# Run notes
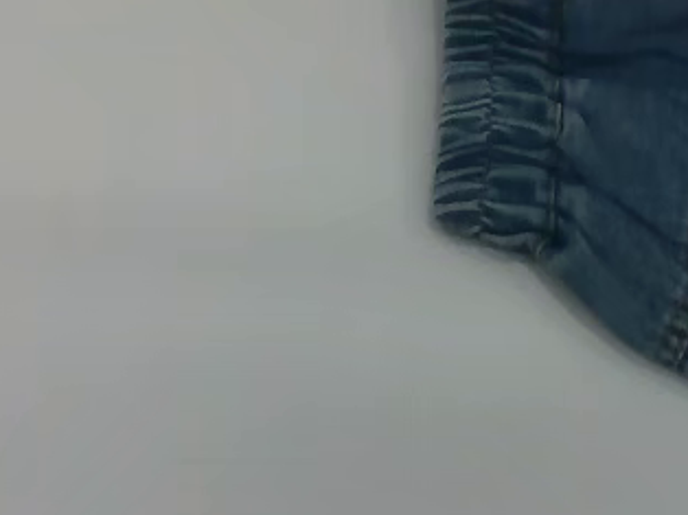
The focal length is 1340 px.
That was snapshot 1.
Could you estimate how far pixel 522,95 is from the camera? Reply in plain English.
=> I'd estimate 18.3 inches.
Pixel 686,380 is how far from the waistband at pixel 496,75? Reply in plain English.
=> About 4.9 inches, straight-line.
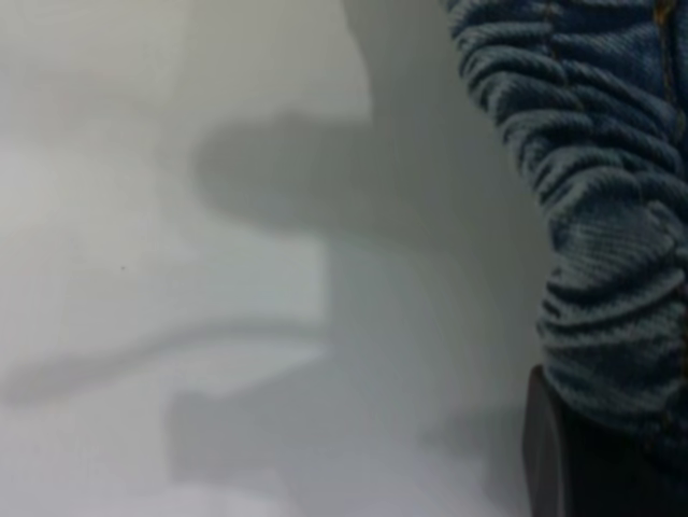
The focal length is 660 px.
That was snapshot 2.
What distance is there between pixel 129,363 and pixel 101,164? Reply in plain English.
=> approx 1.8 inches
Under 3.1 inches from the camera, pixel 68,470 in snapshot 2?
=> No.
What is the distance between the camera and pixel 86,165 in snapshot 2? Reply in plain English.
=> 6.0 inches, roughly.
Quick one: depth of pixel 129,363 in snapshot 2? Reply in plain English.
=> I'd estimate 6.0 inches.
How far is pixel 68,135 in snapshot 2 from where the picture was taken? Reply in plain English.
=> Approximately 6.0 inches.
